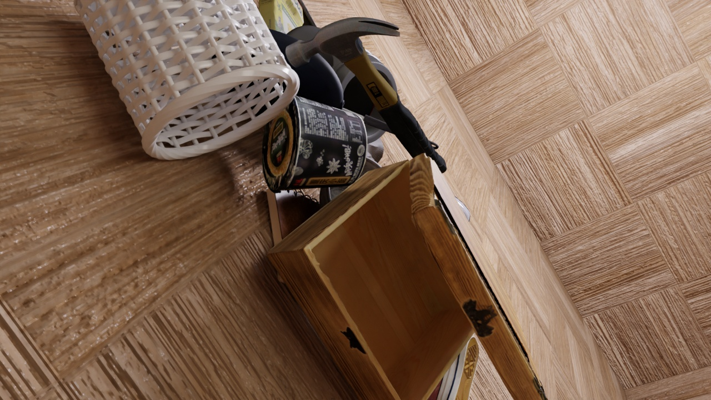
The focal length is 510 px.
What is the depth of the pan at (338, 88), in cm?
74.8
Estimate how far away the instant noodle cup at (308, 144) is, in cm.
70.0
